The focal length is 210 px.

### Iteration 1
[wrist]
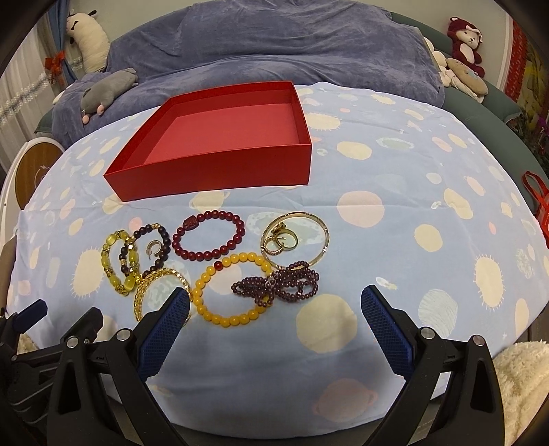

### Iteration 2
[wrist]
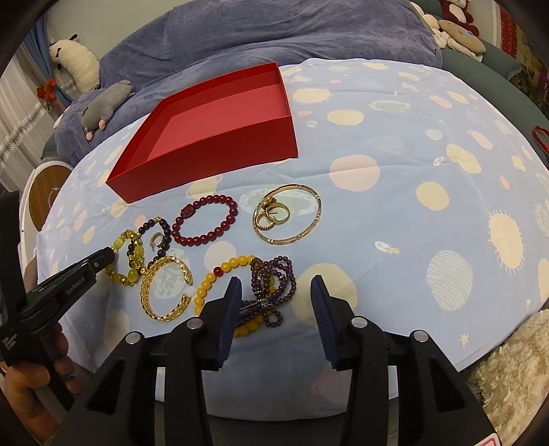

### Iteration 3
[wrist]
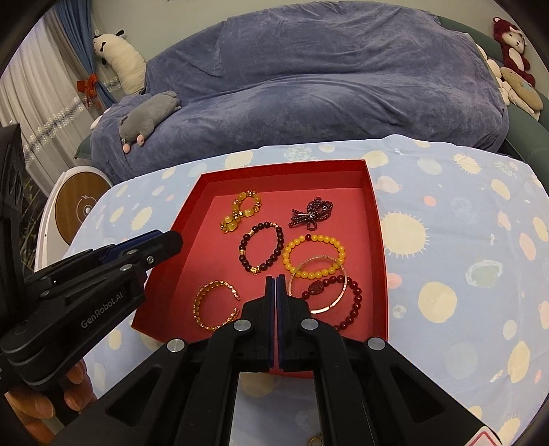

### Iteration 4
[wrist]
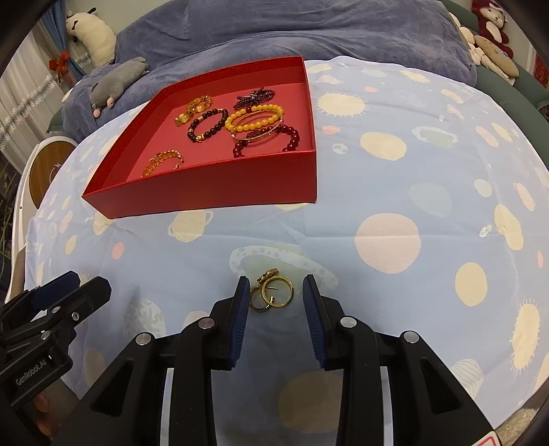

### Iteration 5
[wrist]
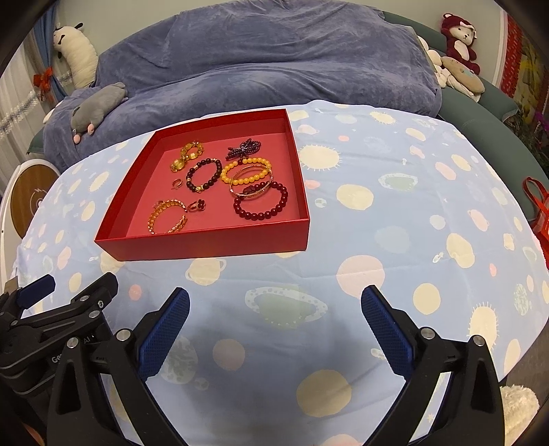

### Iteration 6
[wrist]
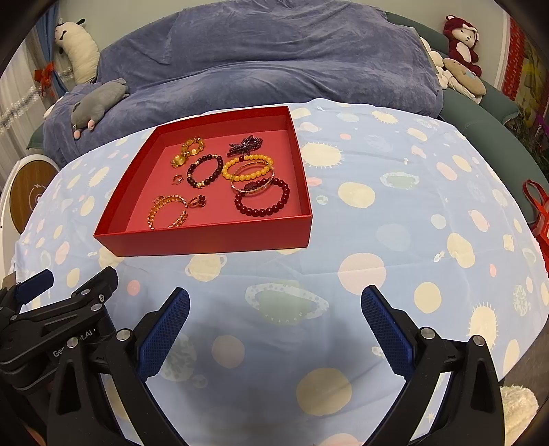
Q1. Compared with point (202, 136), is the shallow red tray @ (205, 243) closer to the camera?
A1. Yep

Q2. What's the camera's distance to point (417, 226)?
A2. 21.7 cm

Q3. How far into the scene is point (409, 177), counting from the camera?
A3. 26.6 cm

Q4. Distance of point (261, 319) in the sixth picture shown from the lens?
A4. 17.5 cm

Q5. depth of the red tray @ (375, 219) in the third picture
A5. 19.5 cm

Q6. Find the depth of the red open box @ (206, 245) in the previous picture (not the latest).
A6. 19.5 cm

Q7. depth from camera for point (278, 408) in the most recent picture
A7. 12.9 cm

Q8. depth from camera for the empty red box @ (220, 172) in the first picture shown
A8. 20.2 cm

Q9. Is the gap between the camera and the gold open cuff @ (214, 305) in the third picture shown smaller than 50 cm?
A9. Yep

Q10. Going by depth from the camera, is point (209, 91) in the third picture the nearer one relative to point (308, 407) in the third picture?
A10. Nope

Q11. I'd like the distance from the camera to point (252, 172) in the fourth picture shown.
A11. 13.2 cm

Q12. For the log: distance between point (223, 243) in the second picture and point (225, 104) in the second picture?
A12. 28.7 cm

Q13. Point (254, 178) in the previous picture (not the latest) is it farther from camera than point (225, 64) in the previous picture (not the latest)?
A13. Nope

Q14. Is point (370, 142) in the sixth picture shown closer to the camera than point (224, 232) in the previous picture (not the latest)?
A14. Nope

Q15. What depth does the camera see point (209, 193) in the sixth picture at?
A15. 26.6 cm

